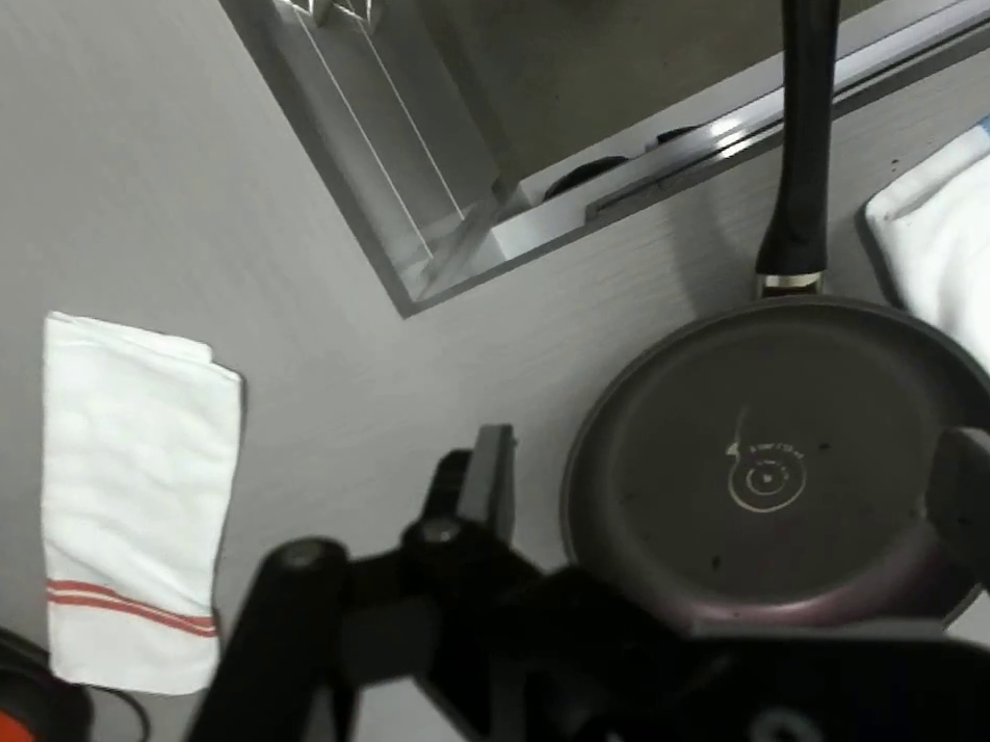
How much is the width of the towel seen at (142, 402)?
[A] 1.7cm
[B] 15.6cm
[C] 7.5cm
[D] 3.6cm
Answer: B
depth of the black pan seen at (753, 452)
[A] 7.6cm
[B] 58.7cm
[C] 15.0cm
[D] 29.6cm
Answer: B
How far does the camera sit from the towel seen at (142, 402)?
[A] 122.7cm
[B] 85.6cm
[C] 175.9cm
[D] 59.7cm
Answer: D
